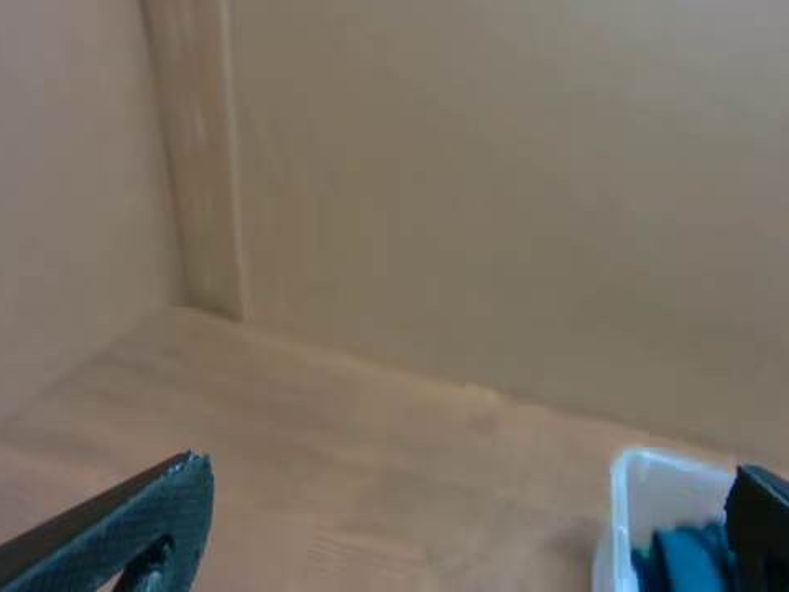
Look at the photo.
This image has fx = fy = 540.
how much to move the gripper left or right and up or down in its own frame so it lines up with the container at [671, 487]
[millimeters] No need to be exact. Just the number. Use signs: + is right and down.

180, 287

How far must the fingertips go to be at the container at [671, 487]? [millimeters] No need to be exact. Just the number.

439

